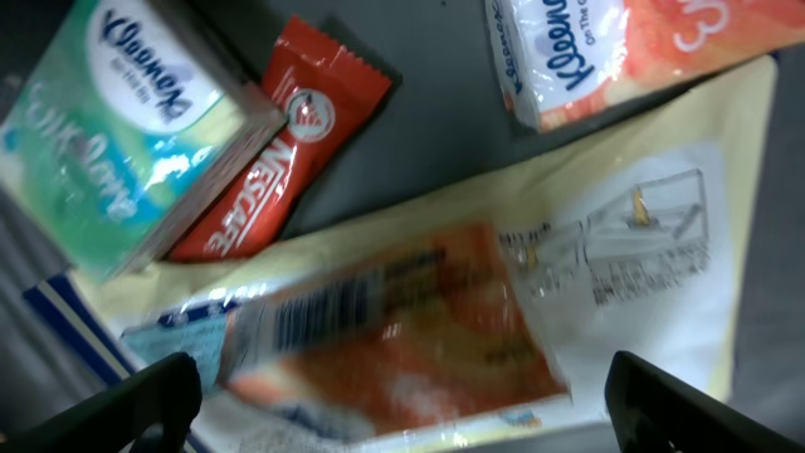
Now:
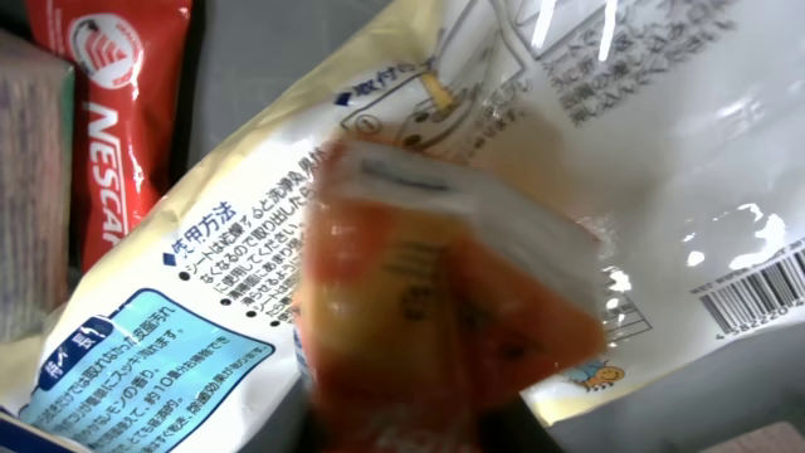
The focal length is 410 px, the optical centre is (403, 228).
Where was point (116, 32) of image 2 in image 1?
[322, 107]
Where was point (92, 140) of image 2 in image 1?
[260, 159]
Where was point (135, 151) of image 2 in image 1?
[290, 181]
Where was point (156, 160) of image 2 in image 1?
[298, 190]
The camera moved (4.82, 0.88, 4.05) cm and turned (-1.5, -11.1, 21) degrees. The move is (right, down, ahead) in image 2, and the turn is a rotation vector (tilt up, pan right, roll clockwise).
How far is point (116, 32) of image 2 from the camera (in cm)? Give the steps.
Same point in image 1: (322, 107)
Lens distortion: small
Corrected for the turn = (322, 107) rotated by (1.5, 11.1, -21) degrees = (362, 121)
Parallax in x = 362 - 116 = 246 px
Pixels from centre = 362 - 403 = -41 px
Depth = (focal length * move right - pixels from centre * move ahead) / parallax = (410 * 4.82 - (-41) * 4.05) / 246 = (1976.2 - (-166.05)) / 246 = 2142.25 / 246 = 8.7 cm
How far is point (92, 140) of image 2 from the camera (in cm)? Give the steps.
Same point in image 1: (260, 159)
Lens distortion: small
Corrected for the turn = (260, 159) rotated by (1.5, 11.1, -21) degrees = (326, 191)
Parallax in x = 326 - 92 = 234 px
Pixels from centre = 326 - 403 = -77 px
Depth = (focal length * move right - pixels from centre * move ahead) / parallax = (410 * 4.82 - (-77) * 4.05) / 234 = (1976.2 - (-311.85)) / 234 = 2288.05 / 234 = 9.8 cm
